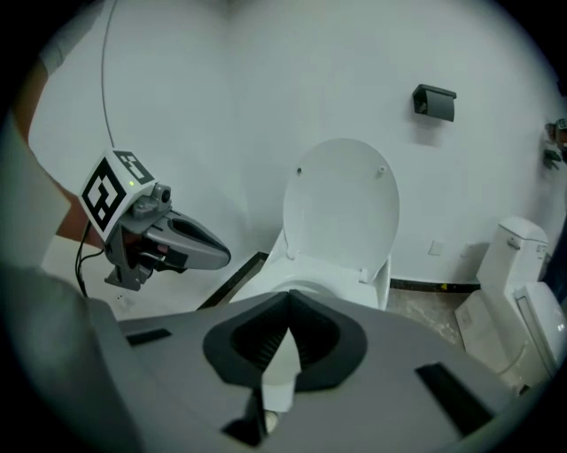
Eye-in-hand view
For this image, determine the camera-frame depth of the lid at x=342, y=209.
15.5 inches.

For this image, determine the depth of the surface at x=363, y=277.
14.2 inches.

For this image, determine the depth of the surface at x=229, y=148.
31.6 inches.

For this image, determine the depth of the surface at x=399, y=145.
17.5 inches.

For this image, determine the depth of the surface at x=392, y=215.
11.8 inches.

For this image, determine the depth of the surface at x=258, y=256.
46.5 inches.

